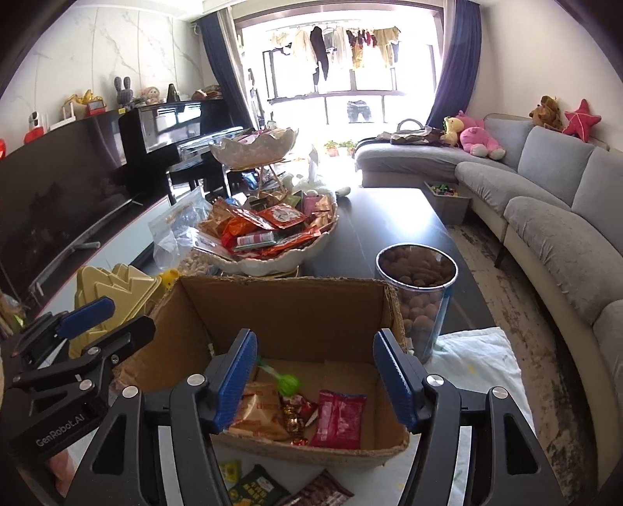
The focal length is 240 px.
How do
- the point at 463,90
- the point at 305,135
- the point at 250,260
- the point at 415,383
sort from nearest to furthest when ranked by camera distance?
the point at 415,383 → the point at 250,260 → the point at 463,90 → the point at 305,135

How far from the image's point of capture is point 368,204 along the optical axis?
746 millimetres

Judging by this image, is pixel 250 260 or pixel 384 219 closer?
pixel 250 260

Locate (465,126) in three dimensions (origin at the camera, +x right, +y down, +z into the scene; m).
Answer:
(1.468, -1.380, 1.687)

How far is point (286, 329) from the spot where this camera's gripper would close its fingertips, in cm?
14.7

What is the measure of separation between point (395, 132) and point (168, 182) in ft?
6.13

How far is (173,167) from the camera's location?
1.36 metres

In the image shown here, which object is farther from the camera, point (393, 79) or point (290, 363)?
point (393, 79)

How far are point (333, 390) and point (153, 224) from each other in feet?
1.42

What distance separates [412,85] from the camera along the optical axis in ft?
8.22

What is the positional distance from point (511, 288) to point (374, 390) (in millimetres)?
1085

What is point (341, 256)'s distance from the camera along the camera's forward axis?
524mm

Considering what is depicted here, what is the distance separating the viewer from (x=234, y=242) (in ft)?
1.43

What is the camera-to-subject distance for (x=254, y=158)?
1.350 ft

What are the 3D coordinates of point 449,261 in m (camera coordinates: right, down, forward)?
(0.159, -0.007, 0.252)

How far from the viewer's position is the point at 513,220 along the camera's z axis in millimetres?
776

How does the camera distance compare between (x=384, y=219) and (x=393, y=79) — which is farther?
(x=393, y=79)

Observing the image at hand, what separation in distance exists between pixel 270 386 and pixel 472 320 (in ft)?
1.10

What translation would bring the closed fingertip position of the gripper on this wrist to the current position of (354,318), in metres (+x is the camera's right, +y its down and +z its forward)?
(0.040, 0.015, 0.113)

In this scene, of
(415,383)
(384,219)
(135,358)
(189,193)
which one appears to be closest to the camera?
(415,383)

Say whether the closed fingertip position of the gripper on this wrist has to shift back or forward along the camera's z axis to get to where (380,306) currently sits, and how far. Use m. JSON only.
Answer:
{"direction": "forward", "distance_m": 0.099}

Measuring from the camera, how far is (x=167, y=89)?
1.42m

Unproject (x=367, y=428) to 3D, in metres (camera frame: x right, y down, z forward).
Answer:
(0.059, 0.181, 0.222)

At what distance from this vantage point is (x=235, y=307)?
0.26m

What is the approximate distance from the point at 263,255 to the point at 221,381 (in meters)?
0.32

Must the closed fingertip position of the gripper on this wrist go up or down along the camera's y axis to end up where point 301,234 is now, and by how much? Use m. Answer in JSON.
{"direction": "up", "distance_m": 0.094}

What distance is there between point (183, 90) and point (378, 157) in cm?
213.6
